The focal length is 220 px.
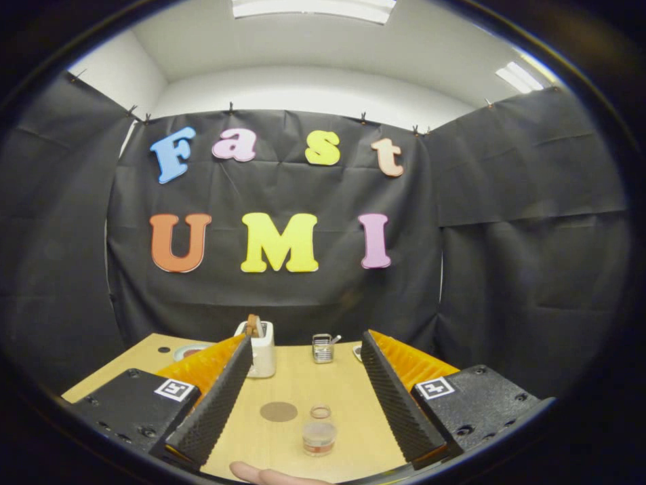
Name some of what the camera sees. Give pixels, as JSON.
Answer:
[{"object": "cup", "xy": [318, 437]}]

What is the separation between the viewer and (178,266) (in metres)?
0.85

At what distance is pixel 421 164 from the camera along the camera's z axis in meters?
1.21

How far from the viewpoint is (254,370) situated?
21.25 inches

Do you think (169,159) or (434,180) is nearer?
(169,159)

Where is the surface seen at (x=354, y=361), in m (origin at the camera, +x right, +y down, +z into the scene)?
(0.124, 0.488, 0.691)

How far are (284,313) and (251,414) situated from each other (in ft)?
1.91

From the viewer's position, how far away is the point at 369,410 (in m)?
0.40

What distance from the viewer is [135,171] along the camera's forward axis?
82.7cm

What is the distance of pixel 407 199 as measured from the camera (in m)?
1.15

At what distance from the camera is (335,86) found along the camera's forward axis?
1.21 meters

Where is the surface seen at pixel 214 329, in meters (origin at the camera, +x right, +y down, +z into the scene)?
(-0.485, 0.449, 0.847)

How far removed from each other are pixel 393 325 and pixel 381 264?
39.0 centimetres

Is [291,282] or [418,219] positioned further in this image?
[418,219]

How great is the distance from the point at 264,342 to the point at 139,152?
1.31 metres

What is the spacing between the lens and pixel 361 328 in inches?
39.93

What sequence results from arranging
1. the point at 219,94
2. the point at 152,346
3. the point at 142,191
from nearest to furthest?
the point at 152,346, the point at 142,191, the point at 219,94

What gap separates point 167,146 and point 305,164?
78.5 centimetres
